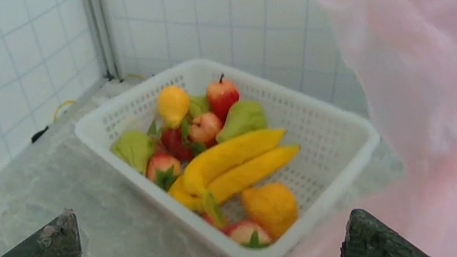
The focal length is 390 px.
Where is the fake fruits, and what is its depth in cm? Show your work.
Position in the image: (227, 158)
Edge pixels: (223, 141), (238, 165)
Apparent span = √((238 - 223)² + (165 - 141)²) = 28 px
Physical span ≈ 3.8 cm
Depth = focal length × physical span / apparent span = 390 × 3.8 / 28 = 52.9 cm
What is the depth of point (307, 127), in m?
0.557
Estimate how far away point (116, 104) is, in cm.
58.9
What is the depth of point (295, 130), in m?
0.572
